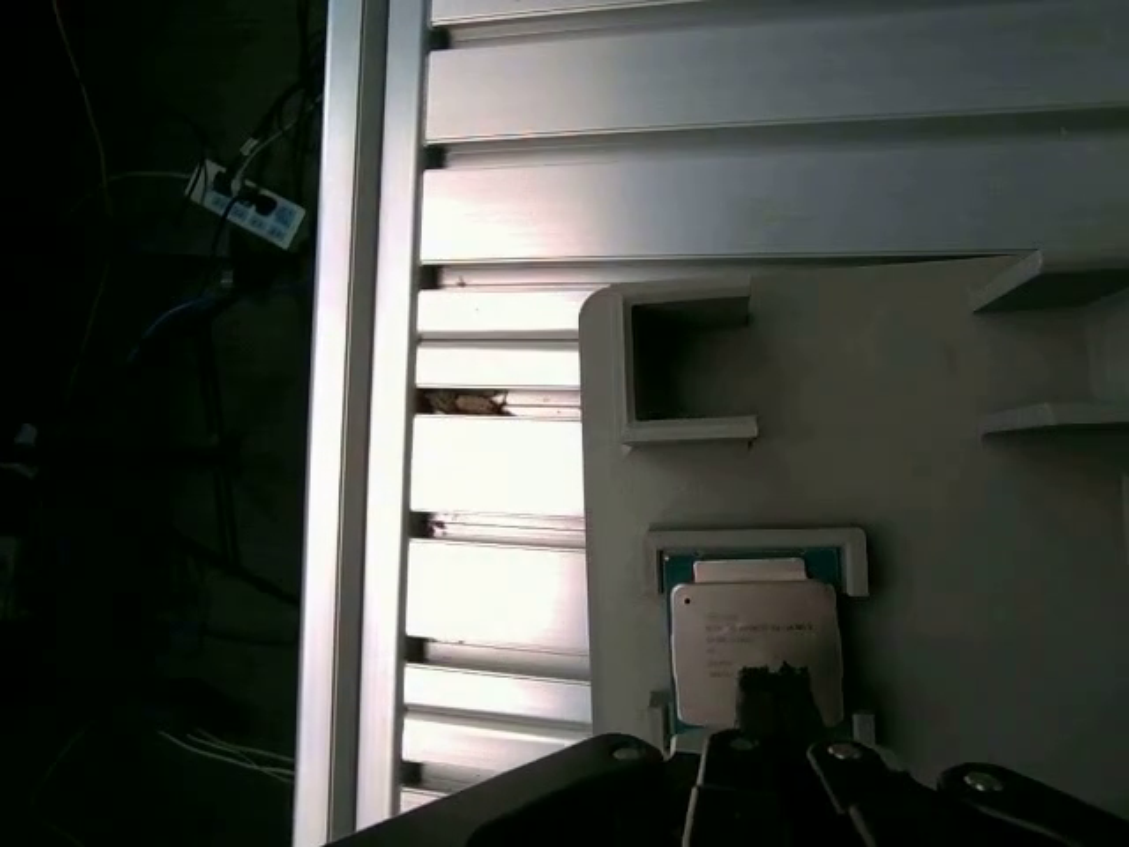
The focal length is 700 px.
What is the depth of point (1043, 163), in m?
0.18
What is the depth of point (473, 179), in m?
0.23
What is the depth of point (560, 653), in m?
0.21
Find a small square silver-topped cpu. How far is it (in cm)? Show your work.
Location: (731, 627)
Endpoints: (673, 655), (840, 652)
Size in pixels = sqrt((840 - 673)^2 + (655 - 652)^2) = 167 px
Physical size ≈ 4.1 cm
Distance = focal length * physical size / size in pixels = 700 * 4.1 / 167 = 17.2 cm
